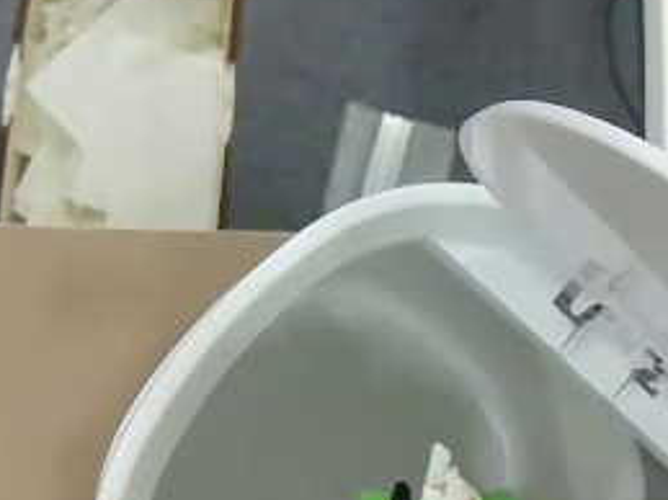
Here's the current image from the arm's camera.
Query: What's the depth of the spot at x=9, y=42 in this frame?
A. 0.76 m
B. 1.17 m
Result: B. 1.17 m
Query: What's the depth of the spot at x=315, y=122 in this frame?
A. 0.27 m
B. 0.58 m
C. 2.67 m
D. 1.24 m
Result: D. 1.24 m
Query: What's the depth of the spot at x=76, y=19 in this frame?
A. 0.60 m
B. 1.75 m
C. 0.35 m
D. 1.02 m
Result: D. 1.02 m
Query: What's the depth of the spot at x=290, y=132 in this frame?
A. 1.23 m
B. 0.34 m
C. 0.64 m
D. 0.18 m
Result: A. 1.23 m
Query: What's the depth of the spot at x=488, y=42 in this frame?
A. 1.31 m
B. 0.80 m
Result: A. 1.31 m
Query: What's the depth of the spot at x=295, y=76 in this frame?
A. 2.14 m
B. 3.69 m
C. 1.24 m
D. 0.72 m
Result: C. 1.24 m
